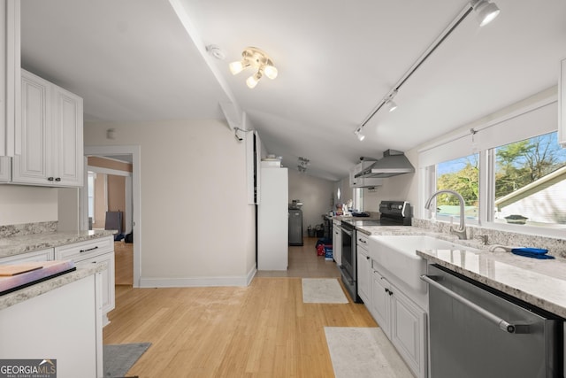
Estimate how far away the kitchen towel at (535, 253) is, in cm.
131.3
